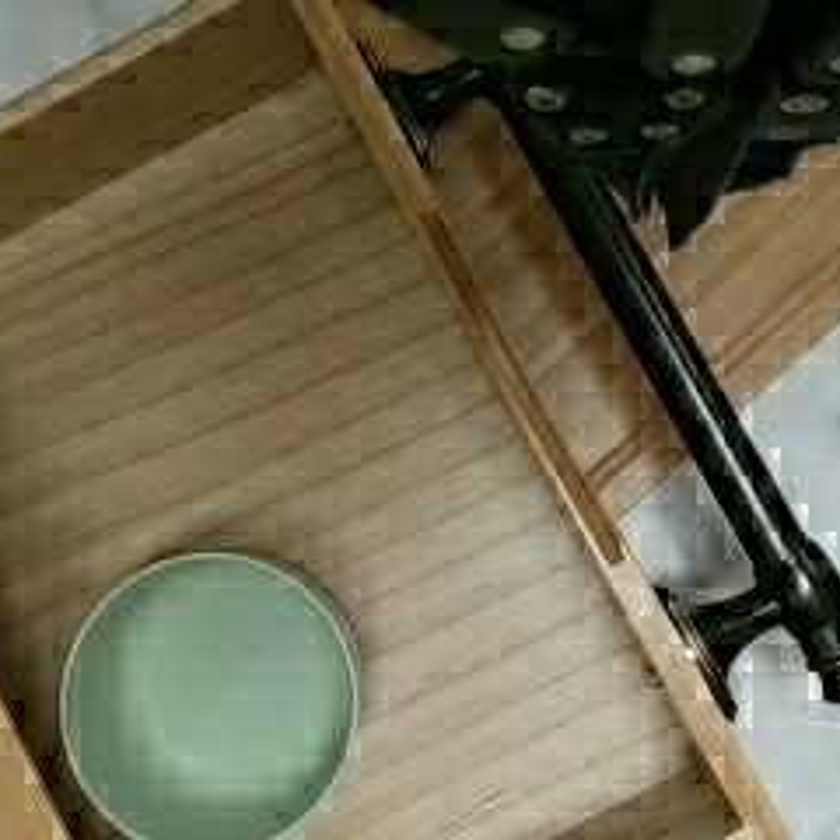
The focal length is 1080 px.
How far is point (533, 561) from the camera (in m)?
0.455
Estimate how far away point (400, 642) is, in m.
0.454
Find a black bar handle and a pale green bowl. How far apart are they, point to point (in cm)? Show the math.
Black bar handle: pixel (687, 383), depth ≈ 39.7 cm
Pale green bowl: pixel (211, 694), depth ≈ 45.1 cm
Gap across the image ≈ 22.7 cm
Depth gap = 45.1 - 39.7 = 5.4 cm
Distance = √(gap across the image² + depth gap²) = √(22.7² + 5.4²) = 23.3 cm
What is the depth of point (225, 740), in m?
0.450
